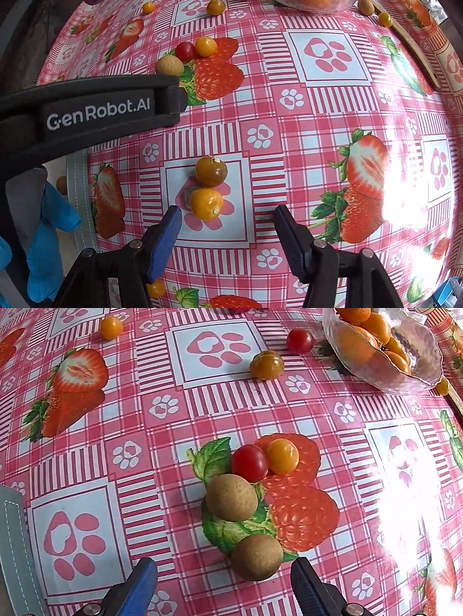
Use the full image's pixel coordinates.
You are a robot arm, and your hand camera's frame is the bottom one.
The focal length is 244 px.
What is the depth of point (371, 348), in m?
0.120
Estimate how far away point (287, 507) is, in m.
0.144
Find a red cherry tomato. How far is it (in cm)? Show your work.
Position in the image: (248, 463)
Opposite edges: (232, 453), (268, 471)
Apparent span = sqrt((268 - 232)**2 + (471 - 453)**2) = 40 px
Real span ~ 2.2 cm
Depth = focal length * real span / apparent span = 244 * 2.2 / 40 = 13.4 cm
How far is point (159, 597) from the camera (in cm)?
12.9
